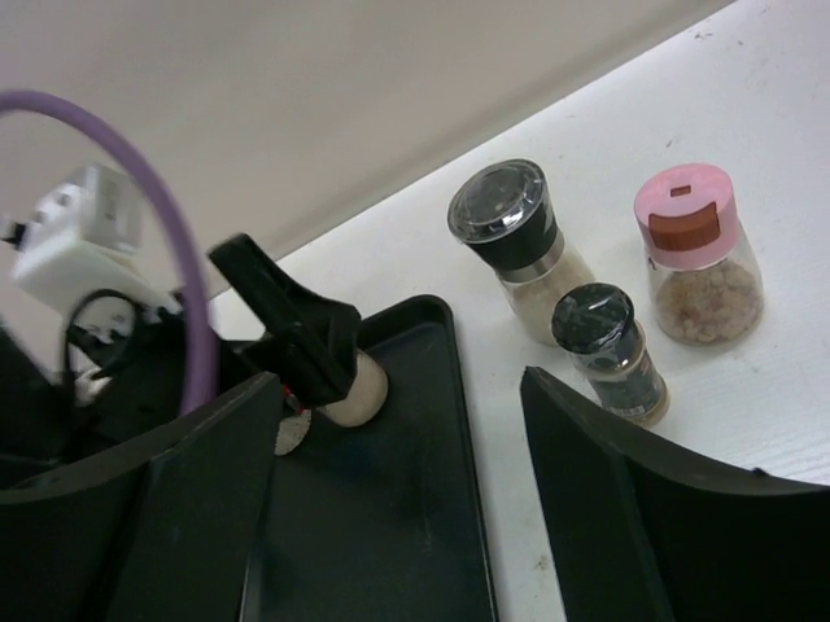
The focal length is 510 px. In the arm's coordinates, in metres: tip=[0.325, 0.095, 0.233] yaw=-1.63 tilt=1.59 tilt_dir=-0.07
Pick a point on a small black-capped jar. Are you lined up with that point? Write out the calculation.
Small black-capped jar: at (594, 327)
Where the gripper would land if lowered vertically: (616, 557)
Gap right in the image ≈ 0.041 m (as if seen from straight overhead; perspective puts the point's pixel left of the landing spot)
Gap up in the image ≈ 0.076 m
Image right, in the arm's axes = (cos(yaw), sin(yaw)) = (cos(-1.63), sin(-1.63)) = (-0.059, -0.998)
Image up, in the arm's axes = (-sin(yaw), cos(yaw)) = (0.998, -0.059)
Move = gap right × image right + gap up × image up = 0.041 × (-0.059, -0.998) + 0.076 × (0.998, -0.059) = (0.073, -0.045) m
New position = tip + move = (0.325, 0.095) + (0.073, -0.045) = (0.398, 0.050) m
Length of the move = √(0.073² + (-0.045)²) = 0.086 m
Lined up (within 0.02 m)? 0.086 ≥ 0.02, so no
